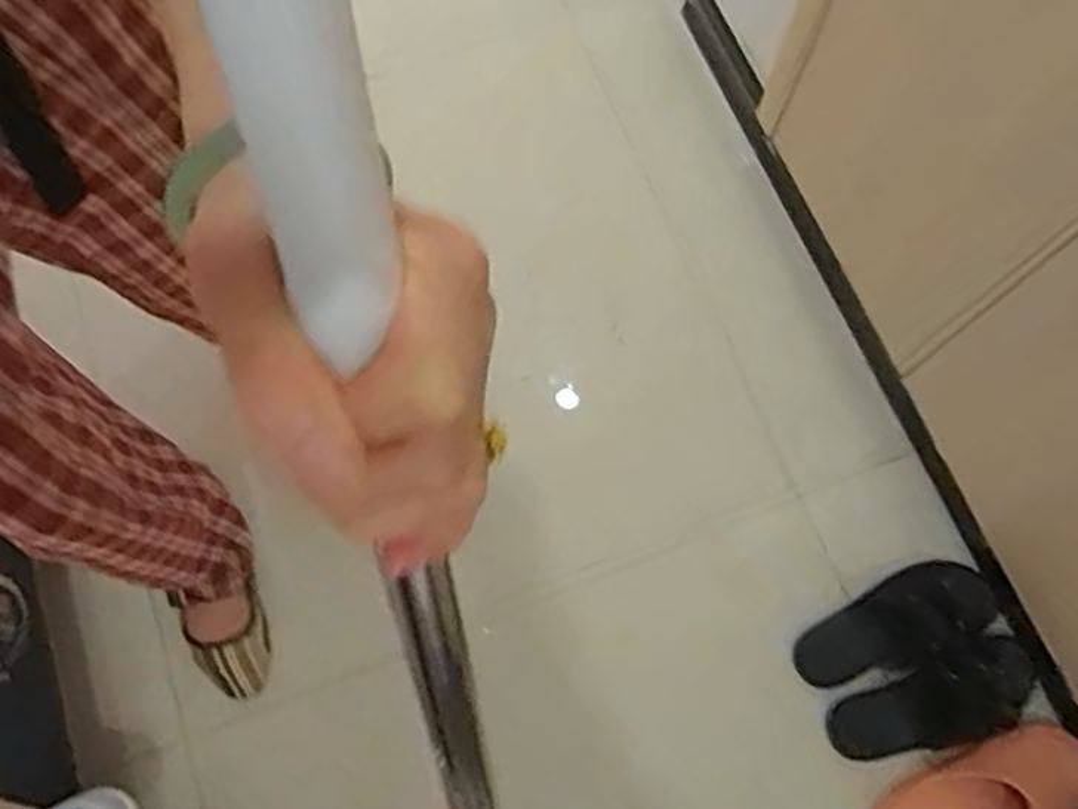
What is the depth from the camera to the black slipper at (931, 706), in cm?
98.3
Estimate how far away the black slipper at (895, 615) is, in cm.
102.2
